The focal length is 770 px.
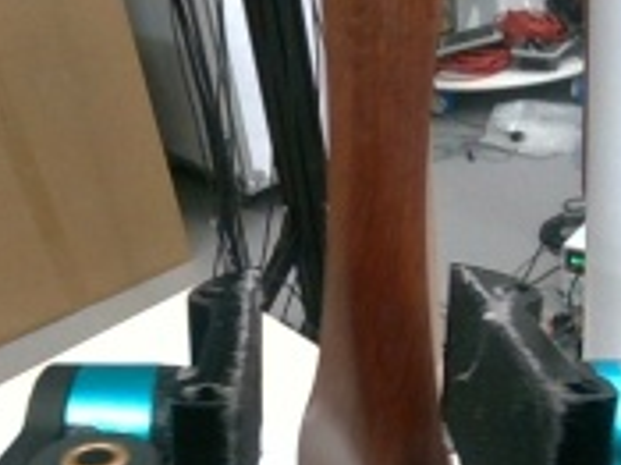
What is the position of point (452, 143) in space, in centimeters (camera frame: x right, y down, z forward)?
(47.2, -29.2, 265.2)

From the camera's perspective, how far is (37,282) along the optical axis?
196.8cm

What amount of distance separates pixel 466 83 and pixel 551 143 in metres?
0.408

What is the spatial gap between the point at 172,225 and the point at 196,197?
39.4 cm

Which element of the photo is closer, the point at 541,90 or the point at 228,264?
the point at 228,264

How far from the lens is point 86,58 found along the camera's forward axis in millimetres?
1884

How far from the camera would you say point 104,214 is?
2.021 meters

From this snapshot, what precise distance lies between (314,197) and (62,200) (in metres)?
0.760

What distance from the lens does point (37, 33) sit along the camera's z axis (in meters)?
1.801

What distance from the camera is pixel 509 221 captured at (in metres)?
2.133

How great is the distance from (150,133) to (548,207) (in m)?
1.098

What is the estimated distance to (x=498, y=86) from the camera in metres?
2.696

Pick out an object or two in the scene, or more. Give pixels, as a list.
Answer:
- spoon handle (385, 236)

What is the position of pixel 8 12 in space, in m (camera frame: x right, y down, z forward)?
(-0.681, -0.493, 1.755)

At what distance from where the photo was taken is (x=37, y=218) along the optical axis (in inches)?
75.65

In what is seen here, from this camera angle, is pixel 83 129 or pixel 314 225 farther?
pixel 83 129

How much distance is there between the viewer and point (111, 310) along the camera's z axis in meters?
2.038

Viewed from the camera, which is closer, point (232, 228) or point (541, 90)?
point (232, 228)
